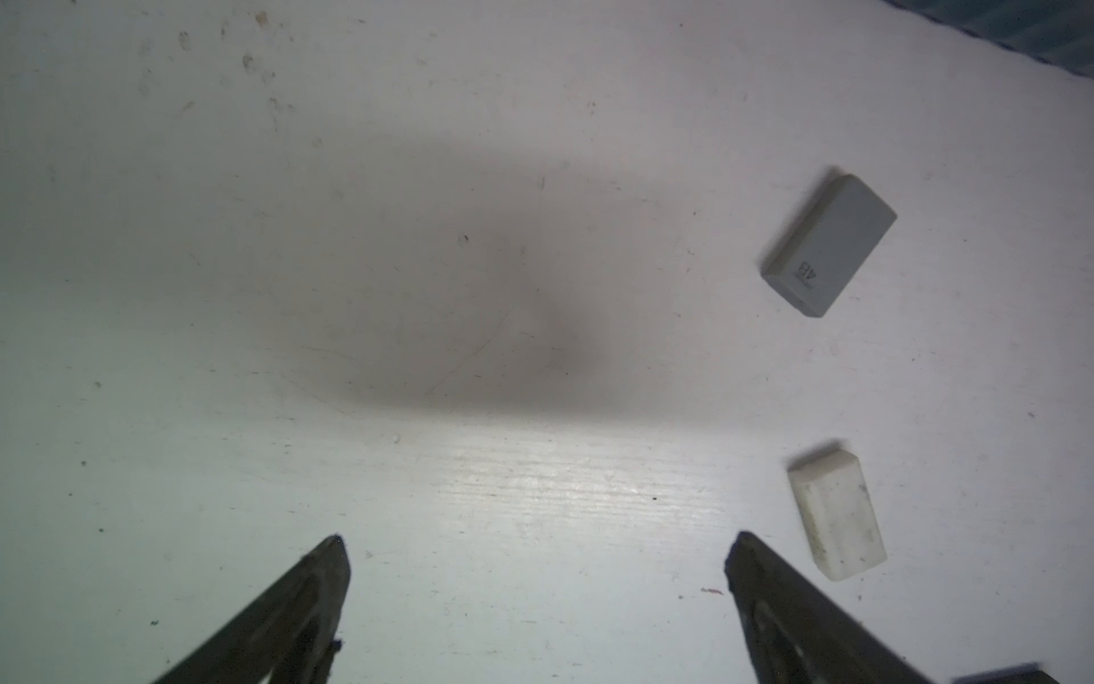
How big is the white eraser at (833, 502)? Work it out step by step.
Physical span ≈ 4.6 cm
Opposite edges: (820, 457), (855, 573)
Span in pixels = √((855 - 820)² + (573 - 457)²) = 121 px
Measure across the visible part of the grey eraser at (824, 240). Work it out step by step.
Physical span ≈ 2.6 cm
Opposite edges: (800, 223), (859, 267)
Span in pixels = √((859 - 800)² + (267 - 223)²) = 74 px
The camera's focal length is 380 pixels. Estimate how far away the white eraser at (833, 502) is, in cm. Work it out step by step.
Distance = focal length · physical span / span in pixels = 380 · 4.6 / 121 = 14.4 cm
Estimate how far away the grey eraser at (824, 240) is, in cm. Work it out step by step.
Distance = focal length · physical span / span in pixels = 380 · 2.6 / 74 = 13.4 cm
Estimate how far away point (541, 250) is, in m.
0.14
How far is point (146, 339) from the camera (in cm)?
14.2
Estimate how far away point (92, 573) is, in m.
0.15
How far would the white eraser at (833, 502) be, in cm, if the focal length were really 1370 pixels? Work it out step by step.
Distance = focal length · physical span / span in pixels = 1370 · 4.6 / 121 = 52.1 cm
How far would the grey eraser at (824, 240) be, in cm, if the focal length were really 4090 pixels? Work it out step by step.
Distance = focal length · physical span / span in pixels = 4090 · 2.6 / 74 = 143.7 cm
